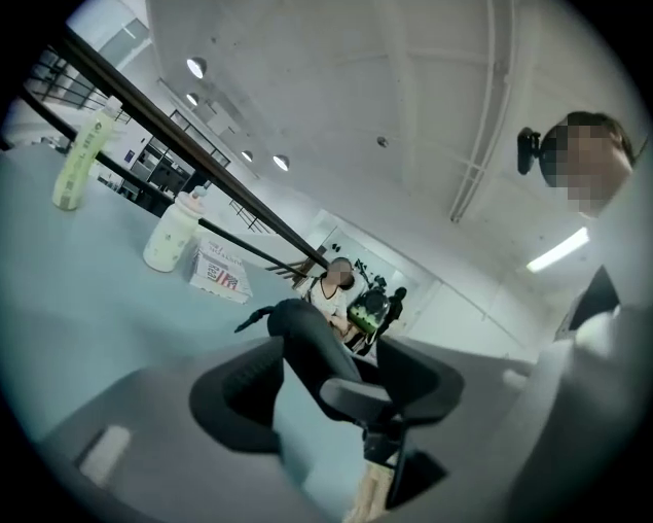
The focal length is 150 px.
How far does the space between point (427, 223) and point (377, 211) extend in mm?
1209

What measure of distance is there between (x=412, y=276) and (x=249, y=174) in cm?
813.5

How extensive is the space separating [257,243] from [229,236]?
1.917m

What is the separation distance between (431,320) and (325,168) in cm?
521.9

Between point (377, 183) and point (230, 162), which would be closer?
point (377, 183)

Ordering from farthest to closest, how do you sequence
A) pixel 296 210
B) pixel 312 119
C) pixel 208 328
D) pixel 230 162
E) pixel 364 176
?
pixel 230 162, pixel 296 210, pixel 364 176, pixel 312 119, pixel 208 328

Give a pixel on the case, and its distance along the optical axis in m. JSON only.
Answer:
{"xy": [313, 348], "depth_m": 0.141}

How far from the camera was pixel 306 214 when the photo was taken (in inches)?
183.78

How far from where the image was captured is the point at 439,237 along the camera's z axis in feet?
9.471

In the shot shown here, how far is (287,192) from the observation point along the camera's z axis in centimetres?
536.2

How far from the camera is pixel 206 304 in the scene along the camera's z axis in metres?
0.302

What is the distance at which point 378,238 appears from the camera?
344.0 centimetres

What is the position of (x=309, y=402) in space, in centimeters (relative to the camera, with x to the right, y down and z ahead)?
(-4.1, 31.1, 27.4)

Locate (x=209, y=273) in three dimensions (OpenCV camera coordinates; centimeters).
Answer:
(-30.1, 3.1, 34.5)

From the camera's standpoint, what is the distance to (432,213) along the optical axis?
120.77 inches

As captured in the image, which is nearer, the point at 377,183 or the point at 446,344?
the point at 446,344

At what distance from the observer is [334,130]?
10.070 ft

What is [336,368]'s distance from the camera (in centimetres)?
14.0
